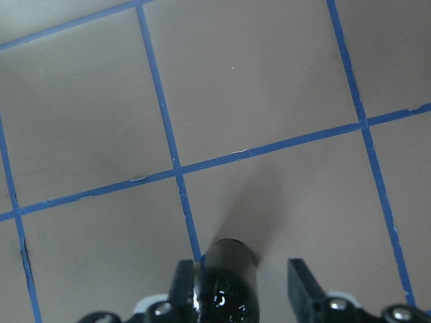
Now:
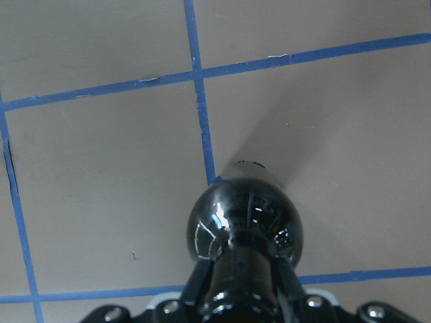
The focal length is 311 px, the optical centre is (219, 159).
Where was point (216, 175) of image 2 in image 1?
[202, 254]
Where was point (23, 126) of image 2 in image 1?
[37, 227]
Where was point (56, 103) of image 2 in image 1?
[63, 205]
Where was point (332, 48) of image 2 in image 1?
[282, 141]
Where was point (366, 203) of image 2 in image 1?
[330, 265]
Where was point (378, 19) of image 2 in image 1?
[314, 116]
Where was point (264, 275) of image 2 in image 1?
on the gripper
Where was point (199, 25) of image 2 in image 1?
[175, 133]
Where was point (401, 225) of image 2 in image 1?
[363, 281]
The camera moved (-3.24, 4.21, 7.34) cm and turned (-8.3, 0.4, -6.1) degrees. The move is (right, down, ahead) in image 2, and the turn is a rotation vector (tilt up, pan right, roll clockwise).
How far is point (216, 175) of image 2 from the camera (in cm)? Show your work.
Same point in image 1: (202, 254)
Lens distortion: small
Without the rotation = (202, 254) rotated by (8.3, -0.4, 6.1) degrees = (193, 204)
Disparity in y = 204 − 175 = 29 px
Pixels from centre = 204 − 159 = 45 px
Depth = (focal length × move down − pixels from centre × move ahead) ÷ disparity = (311 × 4.21 − 45 × 7.34) ÷ 29 = (1309.31 − 330.3) ÷ 29 = 979.01 ÷ 29 = 33.8 cm
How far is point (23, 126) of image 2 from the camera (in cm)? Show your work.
Same point in image 1: (37, 227)
Lens distortion: small
Without the rotation = (37, 227) rotated by (8.3, -0.4, 6.1) degrees = (33, 162)
Disparity in y = 162 − 126 = 36 px
Pixels from centre = 162 − 159 = 3 px
Depth = (focal length × move down − pixels from centre × move ahead) ÷ disparity = (311 × 4.21 − 3 × 7.34) ÷ 36 = (1309.31 − 22.02) ÷ 36 = 1287.29 ÷ 36 = 35.8 cm
